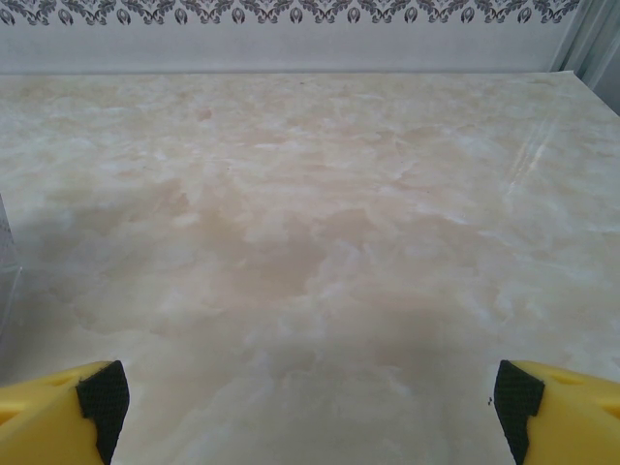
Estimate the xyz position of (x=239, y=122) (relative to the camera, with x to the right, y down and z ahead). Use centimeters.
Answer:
(-6.1, -9.9, 33.0)

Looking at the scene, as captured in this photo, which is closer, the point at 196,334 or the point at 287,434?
the point at 287,434

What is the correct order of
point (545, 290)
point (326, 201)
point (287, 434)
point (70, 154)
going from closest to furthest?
point (287, 434), point (545, 290), point (326, 201), point (70, 154)

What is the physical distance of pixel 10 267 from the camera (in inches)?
8.27

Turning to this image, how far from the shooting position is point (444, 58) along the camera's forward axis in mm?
419

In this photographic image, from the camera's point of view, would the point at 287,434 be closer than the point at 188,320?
Yes

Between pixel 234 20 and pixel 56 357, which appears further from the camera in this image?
pixel 234 20

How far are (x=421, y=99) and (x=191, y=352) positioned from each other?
0.30 meters

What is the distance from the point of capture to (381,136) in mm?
315

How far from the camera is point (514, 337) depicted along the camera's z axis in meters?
0.19

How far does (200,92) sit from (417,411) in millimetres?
332

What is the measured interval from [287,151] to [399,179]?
0.09 metres

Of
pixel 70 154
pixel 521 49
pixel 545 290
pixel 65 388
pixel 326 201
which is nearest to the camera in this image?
pixel 65 388

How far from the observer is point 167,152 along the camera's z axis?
299 mm

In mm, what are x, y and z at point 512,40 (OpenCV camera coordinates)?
(220, -213, 409)

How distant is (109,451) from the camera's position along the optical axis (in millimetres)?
87

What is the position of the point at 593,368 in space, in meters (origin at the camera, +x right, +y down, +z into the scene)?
(0.136, 0.063, 0.181)

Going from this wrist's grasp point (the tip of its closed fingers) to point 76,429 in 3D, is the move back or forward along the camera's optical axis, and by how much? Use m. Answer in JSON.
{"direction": "back", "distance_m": 0.018}

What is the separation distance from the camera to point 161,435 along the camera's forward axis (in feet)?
0.53

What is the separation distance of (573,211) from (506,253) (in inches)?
2.73

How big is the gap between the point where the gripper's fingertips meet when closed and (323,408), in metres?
0.09

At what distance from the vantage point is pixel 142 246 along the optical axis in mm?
233

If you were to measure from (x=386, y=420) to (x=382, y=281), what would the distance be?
0.247 feet

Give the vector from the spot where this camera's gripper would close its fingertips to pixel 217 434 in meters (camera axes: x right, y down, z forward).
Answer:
(-0.040, 0.049, 0.068)

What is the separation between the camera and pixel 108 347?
18.8 cm

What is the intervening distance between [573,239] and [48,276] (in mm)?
317

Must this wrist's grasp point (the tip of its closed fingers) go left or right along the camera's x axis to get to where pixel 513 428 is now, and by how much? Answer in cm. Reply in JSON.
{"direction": "right", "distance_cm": 4.6}
